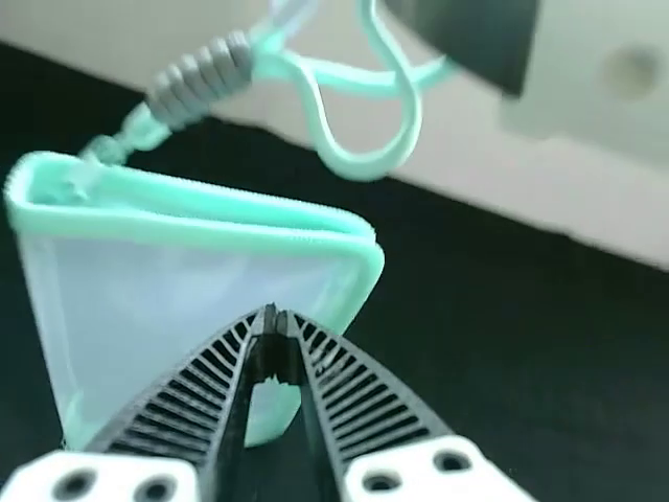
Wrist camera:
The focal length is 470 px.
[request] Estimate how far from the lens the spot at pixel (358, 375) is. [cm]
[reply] 10.5 centimeters.
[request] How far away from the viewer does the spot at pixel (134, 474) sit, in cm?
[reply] 7.4 centimeters.
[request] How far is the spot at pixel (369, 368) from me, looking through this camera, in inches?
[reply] 4.2 inches.
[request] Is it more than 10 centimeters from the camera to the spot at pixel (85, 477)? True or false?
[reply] False.
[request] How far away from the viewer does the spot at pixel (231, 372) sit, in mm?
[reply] 109 millimeters.
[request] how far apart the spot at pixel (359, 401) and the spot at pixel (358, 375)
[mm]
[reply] 9 millimeters.
